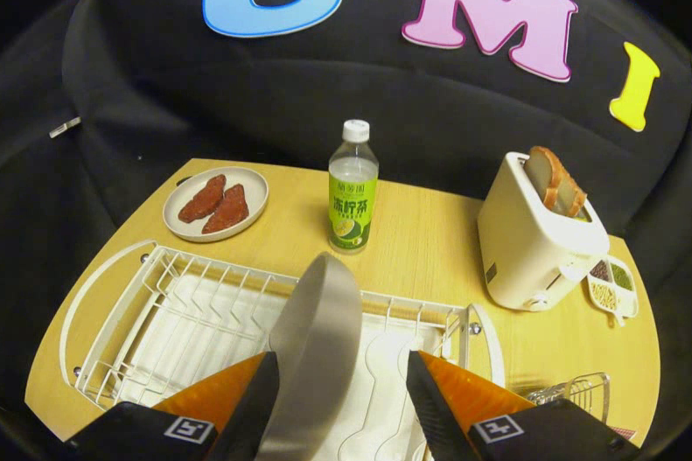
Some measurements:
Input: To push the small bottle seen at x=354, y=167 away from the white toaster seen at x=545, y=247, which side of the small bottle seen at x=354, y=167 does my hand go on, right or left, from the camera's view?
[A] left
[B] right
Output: B
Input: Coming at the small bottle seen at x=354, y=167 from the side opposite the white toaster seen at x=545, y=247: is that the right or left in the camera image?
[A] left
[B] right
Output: A
